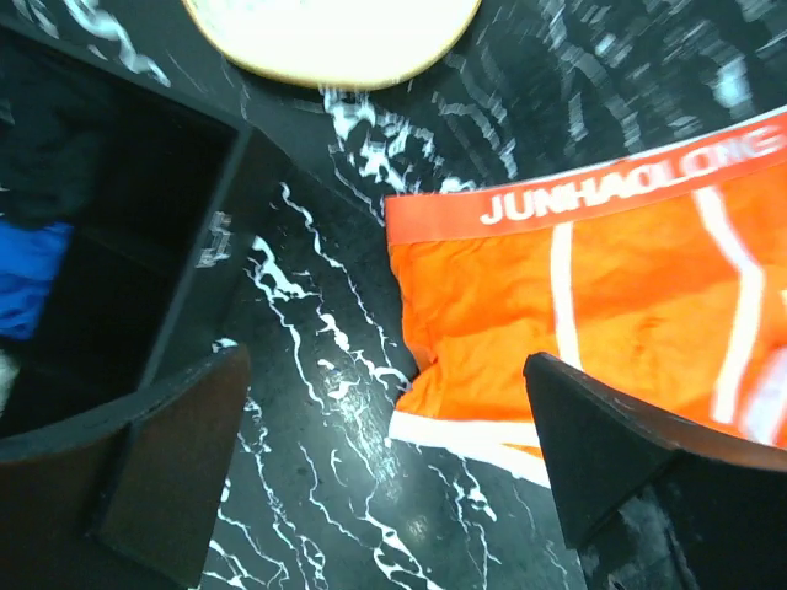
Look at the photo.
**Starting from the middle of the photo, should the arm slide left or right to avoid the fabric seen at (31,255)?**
right

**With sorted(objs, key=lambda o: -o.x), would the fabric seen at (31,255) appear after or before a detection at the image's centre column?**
after

